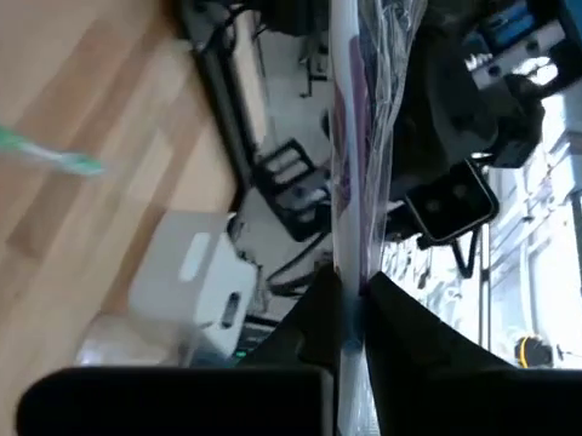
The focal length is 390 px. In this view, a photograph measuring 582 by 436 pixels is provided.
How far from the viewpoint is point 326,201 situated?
0.790 ft

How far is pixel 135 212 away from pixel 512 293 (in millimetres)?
3929

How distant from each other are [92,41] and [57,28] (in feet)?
0.114

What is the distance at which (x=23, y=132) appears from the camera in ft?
0.889

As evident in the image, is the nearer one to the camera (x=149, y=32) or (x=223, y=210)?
(x=149, y=32)

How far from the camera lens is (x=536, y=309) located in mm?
3391

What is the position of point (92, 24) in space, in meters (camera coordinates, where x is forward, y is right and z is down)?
(0.314, -0.153, -0.150)

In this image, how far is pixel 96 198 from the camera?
35.3 centimetres

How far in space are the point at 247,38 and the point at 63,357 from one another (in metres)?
0.512

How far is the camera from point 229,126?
1.948 feet

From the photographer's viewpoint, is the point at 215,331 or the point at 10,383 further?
the point at 215,331

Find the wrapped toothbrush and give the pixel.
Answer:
[351, 121]

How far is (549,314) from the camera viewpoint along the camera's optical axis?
3.306 m

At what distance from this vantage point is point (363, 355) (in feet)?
0.312

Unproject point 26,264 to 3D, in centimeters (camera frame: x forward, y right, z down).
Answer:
(29.0, -18.8, 3.3)

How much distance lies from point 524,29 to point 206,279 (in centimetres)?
34.1

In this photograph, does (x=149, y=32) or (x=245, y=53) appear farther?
(x=245, y=53)

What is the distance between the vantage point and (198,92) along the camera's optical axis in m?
0.508
